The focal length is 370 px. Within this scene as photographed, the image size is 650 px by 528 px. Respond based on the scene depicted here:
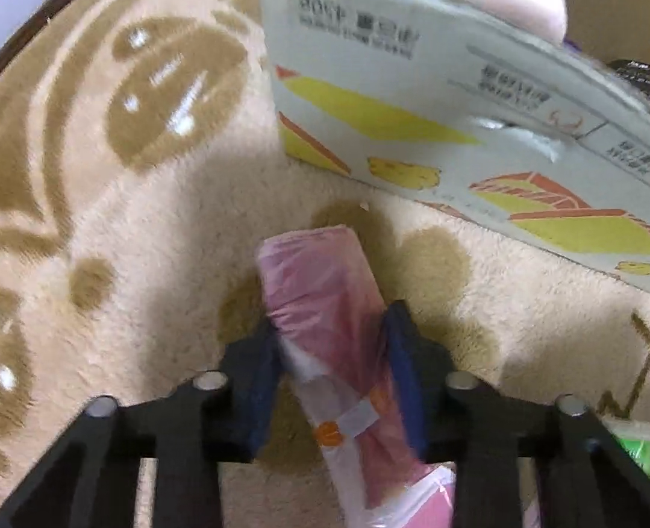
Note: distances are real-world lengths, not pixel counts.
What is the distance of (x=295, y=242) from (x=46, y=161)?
0.13 meters

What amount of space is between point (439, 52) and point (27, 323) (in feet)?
0.54

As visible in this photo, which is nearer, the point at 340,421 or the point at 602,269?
the point at 340,421

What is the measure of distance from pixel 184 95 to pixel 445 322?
0.469 feet

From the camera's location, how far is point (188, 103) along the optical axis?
14.1 cm

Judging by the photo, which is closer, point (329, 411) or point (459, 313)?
point (329, 411)

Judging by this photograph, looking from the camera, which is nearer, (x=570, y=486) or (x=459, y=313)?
(x=570, y=486)

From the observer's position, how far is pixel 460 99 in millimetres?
75

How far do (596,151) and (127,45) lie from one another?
0.21m

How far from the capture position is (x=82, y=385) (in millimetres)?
110

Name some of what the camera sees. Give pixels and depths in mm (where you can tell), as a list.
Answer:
- beige patterned round carpet (39,194): 134 mm
- pink plastic-wrapped soft pack (328,304): 110 mm
- open cardboard box (493,135)

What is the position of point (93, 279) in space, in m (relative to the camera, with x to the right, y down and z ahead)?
(-0.086, 0.008, 0.120)

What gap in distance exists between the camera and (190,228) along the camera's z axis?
5.03 inches

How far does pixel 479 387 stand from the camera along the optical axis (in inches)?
3.06

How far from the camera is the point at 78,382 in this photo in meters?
0.11

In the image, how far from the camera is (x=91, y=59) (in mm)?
146

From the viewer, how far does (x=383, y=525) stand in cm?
10.1

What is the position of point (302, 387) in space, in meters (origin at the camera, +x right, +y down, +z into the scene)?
(-0.007, 0.037, 0.106)
